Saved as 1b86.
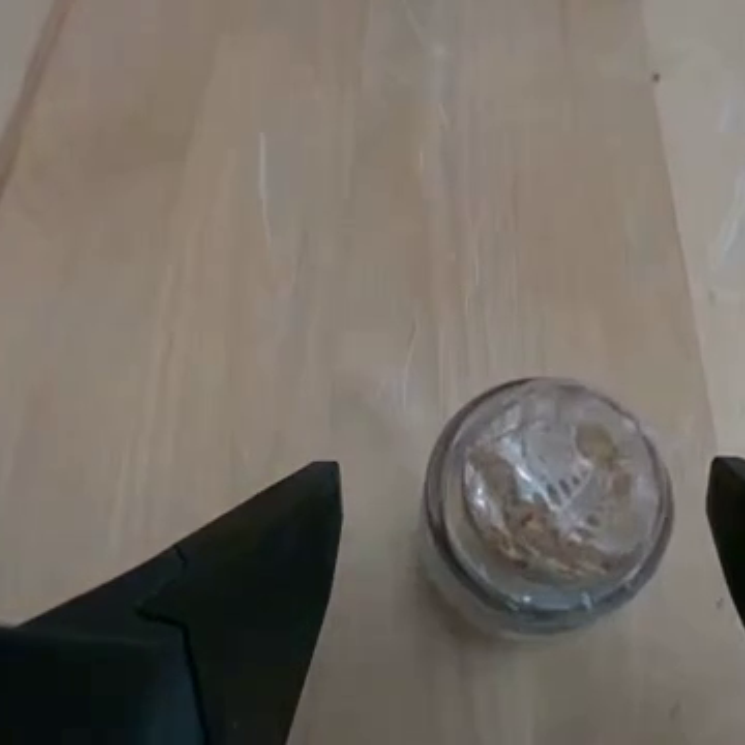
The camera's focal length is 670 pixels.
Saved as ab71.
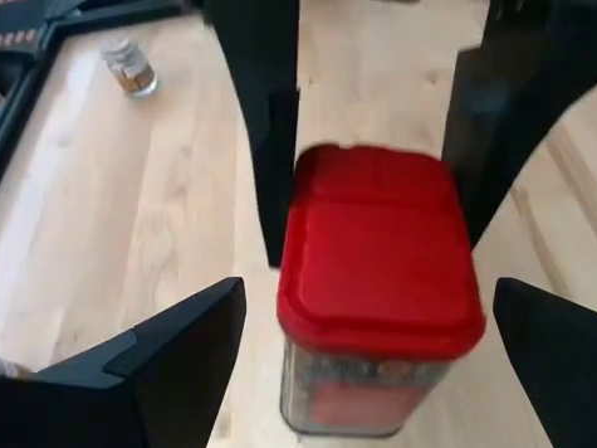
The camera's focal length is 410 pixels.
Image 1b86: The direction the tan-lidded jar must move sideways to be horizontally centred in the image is left.
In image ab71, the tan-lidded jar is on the left.
